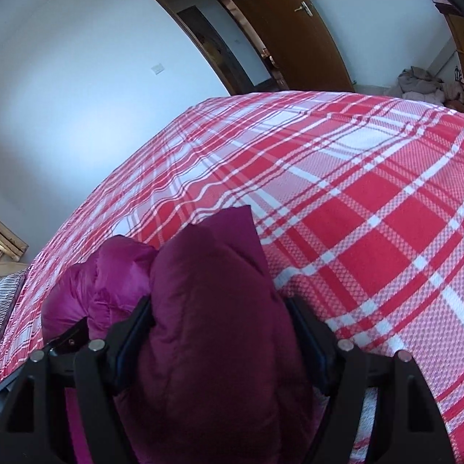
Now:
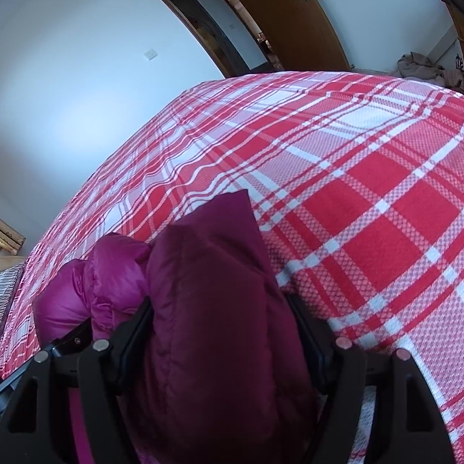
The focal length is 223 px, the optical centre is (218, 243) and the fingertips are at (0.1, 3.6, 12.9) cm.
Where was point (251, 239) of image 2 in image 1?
[254, 250]
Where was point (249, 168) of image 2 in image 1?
[254, 187]
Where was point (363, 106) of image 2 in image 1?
[361, 128]
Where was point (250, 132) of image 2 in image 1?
[255, 152]
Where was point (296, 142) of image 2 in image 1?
[298, 163]
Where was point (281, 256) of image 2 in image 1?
[281, 266]
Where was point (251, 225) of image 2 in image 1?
[254, 237]
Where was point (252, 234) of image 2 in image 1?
[255, 245]
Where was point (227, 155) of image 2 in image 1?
[233, 174]
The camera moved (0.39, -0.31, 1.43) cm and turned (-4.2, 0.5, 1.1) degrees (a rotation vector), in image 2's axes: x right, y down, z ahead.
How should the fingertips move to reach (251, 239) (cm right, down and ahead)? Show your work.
In image 1: (254, 250)
Lens distortion: small
Corrected for the turn = (254, 250) rotated by (4.2, -0.5, -1.1) degrees = (252, 233)
Shift in y = 233 - 239 = -6 px, too small to triangulate
Depth ≈ 10.9 cm
Right of the camera = (x - centre x) · depth / focal length = (251 - 218) · 10.9 / 223 = 1.6 cm
Down from the camera = (y - centre y) · depth / focal length = (239 - 243) · 10.9 / 223 = -0.2 cm
Offset = (right, down, depth) - fingertips = (1.6, -0.2, 10.9) - (0.1, 3.6, 12.9) = (1.5, -3.8, -2.0) cm
Is that point where the fingertips would close? no
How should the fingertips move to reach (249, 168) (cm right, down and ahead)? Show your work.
In image 1: (254, 187)
Lens distortion: small
Corrected for the turn = (254, 187) rotated by (4.2, -0.5, -1.1) degrees = (251, 169)
Shift in x = 251 - 249 = 2 px, too small to triangulate
Depth ≈ 18.6 cm
Right of the camera ≈ 2.7 cm
Down from the camera ≈ -6.6 cm
Offset = (right, down, depth) - fingertips = (2.7, -6.6, 18.6) - (0.1, 3.6, 12.9) = (2.6, -10.2, 5.7) cm
Is that point where the fingertips would close? no
